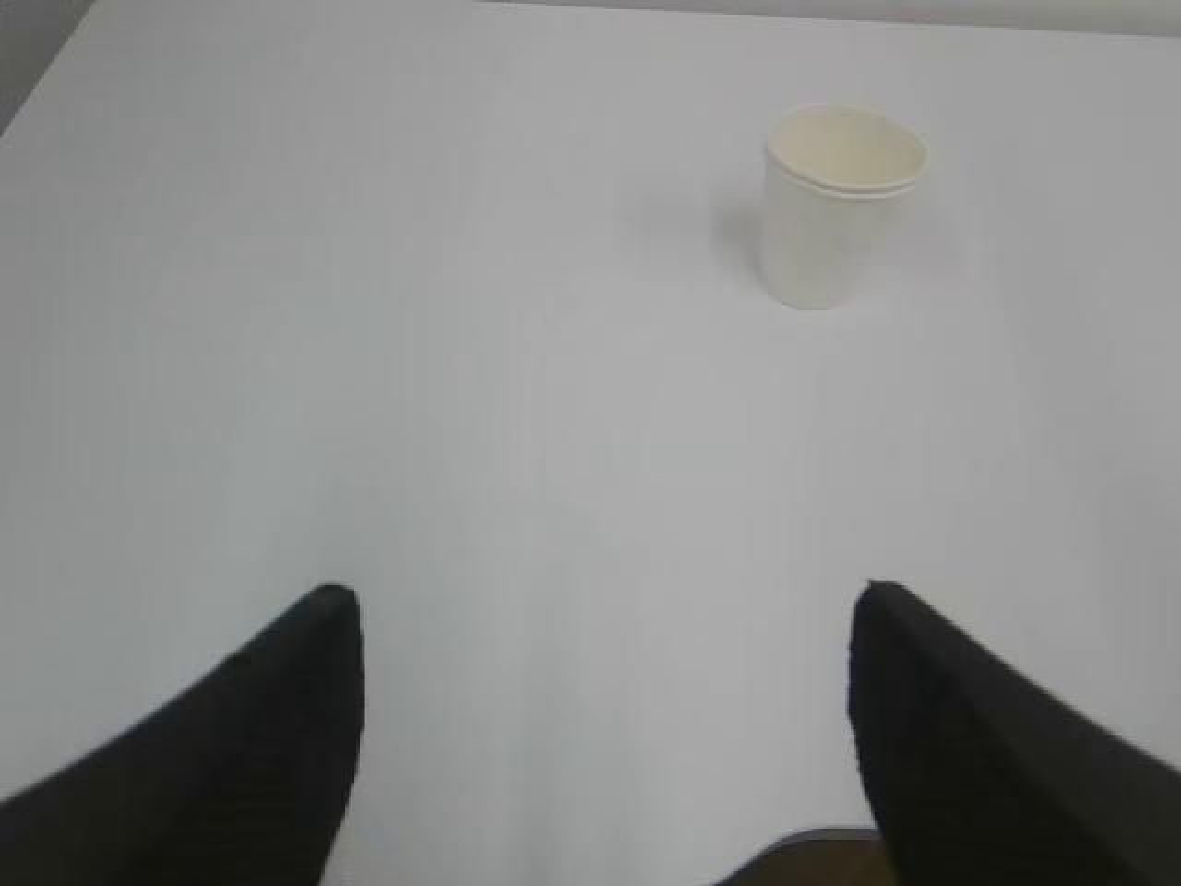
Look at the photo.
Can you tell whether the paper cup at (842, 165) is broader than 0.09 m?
No.
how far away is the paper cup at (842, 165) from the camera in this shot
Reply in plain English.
The paper cup at (842, 165) sits 47.7 cm from the camera.
